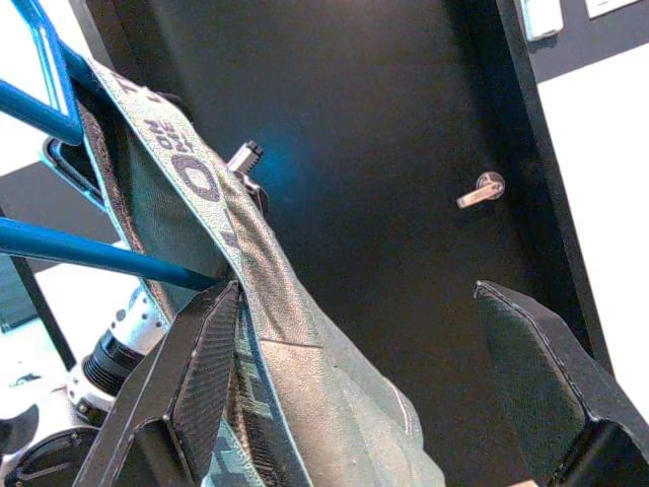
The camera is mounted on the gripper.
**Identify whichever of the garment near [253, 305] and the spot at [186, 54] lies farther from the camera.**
Seen from the camera, of the garment near [253, 305] and the spot at [186, 54] the further one is the spot at [186, 54].

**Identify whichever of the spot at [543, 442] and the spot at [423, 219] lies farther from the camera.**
Seen from the camera, of the spot at [543, 442] and the spot at [423, 219] the further one is the spot at [423, 219].

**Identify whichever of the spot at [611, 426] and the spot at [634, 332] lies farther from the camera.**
Seen from the camera, of the spot at [611, 426] and the spot at [634, 332] the further one is the spot at [634, 332].

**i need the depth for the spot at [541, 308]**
Along the camera's viewing axis, the spot at [541, 308] is 9.0 cm out.

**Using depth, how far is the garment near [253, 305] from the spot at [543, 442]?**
The distance separating the garment near [253, 305] and the spot at [543, 442] is roughly 7.4 cm.

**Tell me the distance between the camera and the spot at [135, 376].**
The distance from the camera to the spot at [135, 376] is 7.7 cm.

